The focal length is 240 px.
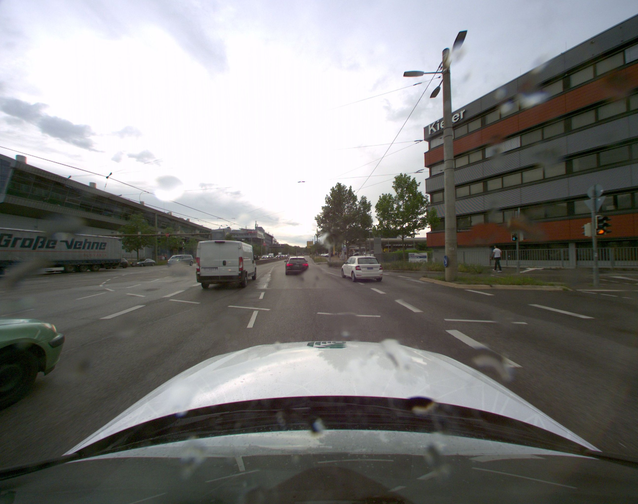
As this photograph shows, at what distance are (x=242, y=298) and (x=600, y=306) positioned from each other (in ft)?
35.4

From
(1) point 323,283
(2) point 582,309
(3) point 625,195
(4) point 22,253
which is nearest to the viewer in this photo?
(2) point 582,309

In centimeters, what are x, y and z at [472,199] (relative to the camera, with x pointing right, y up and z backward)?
(1864, 633, -2985)

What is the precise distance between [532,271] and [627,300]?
34.9 feet

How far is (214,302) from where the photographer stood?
8.18m

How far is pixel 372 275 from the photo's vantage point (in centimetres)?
1250

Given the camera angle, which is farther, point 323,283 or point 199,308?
point 323,283

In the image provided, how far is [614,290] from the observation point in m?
9.50

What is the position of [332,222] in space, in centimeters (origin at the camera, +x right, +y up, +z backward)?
(114, 348, -3032)

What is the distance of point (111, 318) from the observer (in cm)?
624

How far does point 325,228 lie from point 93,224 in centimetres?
5695

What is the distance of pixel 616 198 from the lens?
23739mm

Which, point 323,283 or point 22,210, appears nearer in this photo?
point 323,283

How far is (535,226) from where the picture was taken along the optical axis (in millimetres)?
24551

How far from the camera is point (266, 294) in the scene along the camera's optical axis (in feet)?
31.2

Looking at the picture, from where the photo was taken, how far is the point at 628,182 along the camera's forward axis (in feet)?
64.1

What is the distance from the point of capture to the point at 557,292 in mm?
9134

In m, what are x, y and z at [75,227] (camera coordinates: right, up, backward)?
(-53.54, 4.89, -51.59)

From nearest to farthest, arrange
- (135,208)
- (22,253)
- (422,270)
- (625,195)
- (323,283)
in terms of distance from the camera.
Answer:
(323,283), (422,270), (22,253), (625,195), (135,208)

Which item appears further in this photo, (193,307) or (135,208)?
(135,208)

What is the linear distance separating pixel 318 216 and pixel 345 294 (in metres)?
23.8

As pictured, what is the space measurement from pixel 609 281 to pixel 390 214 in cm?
1315

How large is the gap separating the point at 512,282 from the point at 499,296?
3181mm
